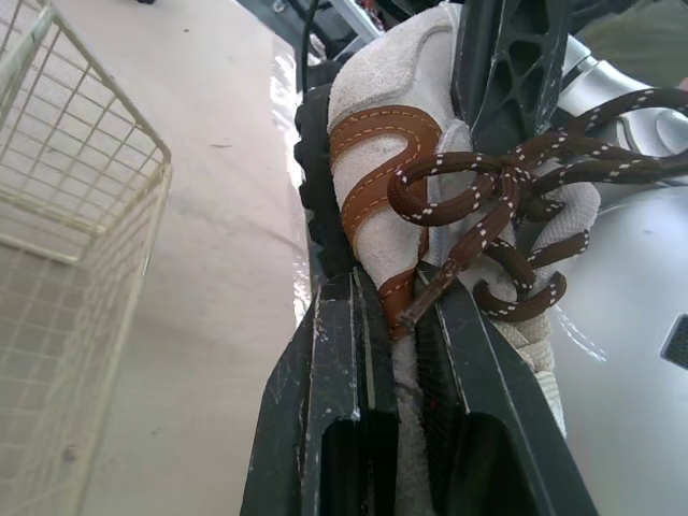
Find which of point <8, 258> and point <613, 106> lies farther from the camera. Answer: point <8, 258>
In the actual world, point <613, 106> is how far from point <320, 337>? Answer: 7.7 cm
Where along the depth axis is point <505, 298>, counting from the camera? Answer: 8.8 cm
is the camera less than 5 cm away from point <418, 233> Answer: no
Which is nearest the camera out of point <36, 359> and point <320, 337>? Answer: point <320, 337>
